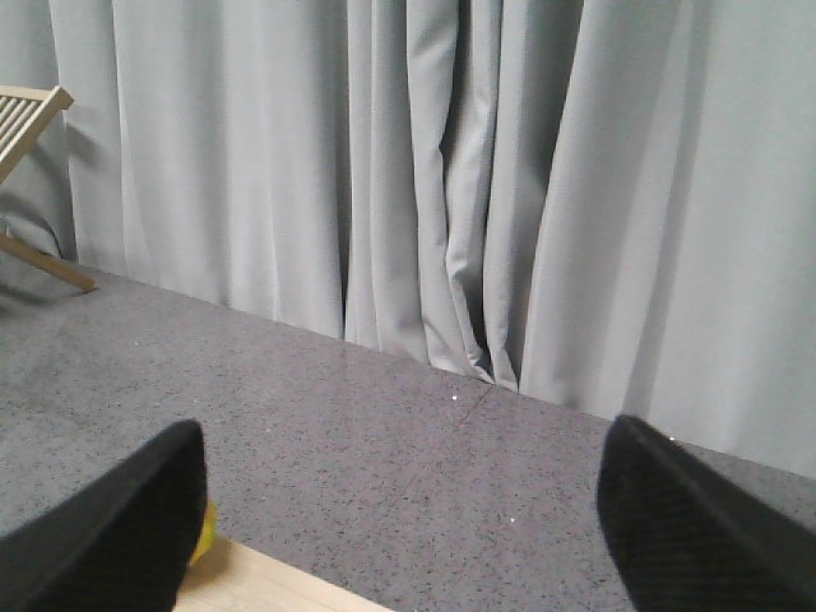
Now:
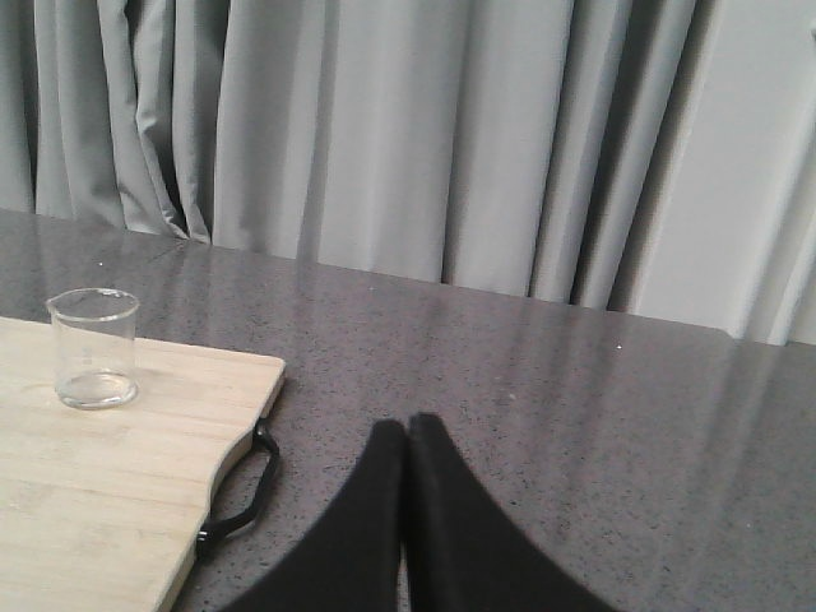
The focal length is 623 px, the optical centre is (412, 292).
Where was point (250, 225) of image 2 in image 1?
[565, 376]
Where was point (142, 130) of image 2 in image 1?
[451, 274]
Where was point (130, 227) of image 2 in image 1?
[433, 363]
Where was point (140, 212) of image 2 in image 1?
[444, 347]
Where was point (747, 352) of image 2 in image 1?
out of view
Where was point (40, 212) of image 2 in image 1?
[348, 339]
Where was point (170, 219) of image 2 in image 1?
[475, 362]
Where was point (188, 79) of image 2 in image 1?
[504, 219]
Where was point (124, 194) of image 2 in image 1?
[428, 327]
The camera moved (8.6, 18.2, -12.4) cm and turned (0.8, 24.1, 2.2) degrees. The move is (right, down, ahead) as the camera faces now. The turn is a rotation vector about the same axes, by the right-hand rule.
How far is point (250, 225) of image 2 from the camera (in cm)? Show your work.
Match in image 1: (565, 376)
Lens distortion: small
With the camera's turn undone = (565, 376) rotated by (-0.8, -24.1, -2.2) degrees = (302, 383)
Shift in y = 383 − 225 = 158 px
Pixels from centre = 383 − 292 = 91 px
Depth = (focal length × move down − pixels from centre × move ahead) / shift = (623 × 18.2 − 91 × (-12.4)) / 158 = (11338.6 − (-1128.4)) / 158 = 12467 / 158 = 78.9 cm
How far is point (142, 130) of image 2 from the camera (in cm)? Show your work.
Match in image 1: (451, 274)
Lens distortion: small
With the camera's turn undone = (451, 274) rotated by (-0.8, -24.1, -2.2) degrees = (178, 286)
Shift in y = 286 − 130 = 156 px
Pixels from centre = 286 − 292 = -6 px
Depth = (focal length × move down − pixels from centre × move ahead) / shift = (623 × 18.2 − (-6) × (-12.4)) / 156 = (11338.6 − 74.4) / 156 = 11264.2 / 156 = 72.2 cm
